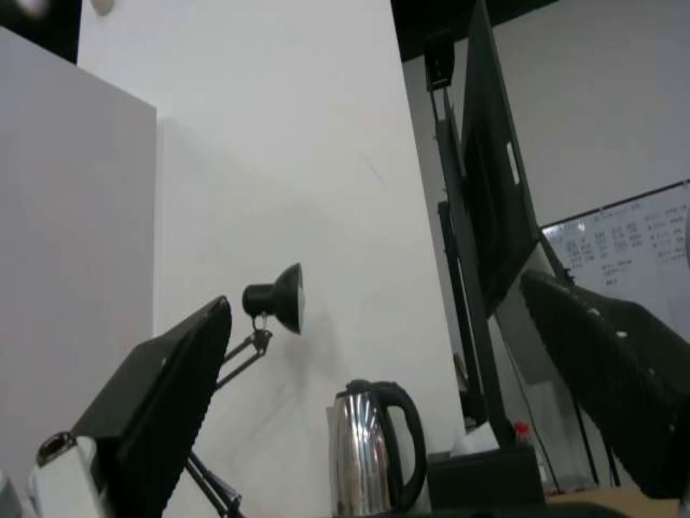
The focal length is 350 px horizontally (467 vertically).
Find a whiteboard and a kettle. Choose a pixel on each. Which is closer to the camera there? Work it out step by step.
Whiteboard: pixel (622, 250), depth ≈ 240.7 cm
Kettle: pixel (367, 486), depth ≈ 69.5 cm
Comparison: 69.5 < 240.7
Closer to the camera: kettle
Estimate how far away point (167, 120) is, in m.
1.141
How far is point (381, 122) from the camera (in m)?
0.951
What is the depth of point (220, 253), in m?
1.031
